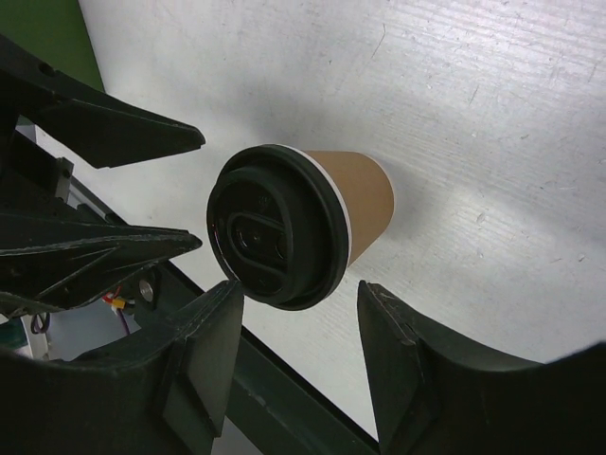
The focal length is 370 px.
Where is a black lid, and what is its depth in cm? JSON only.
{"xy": [276, 223], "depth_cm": 17.2}
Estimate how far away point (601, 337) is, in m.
0.200
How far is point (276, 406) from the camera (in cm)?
39.6
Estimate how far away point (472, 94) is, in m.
0.209
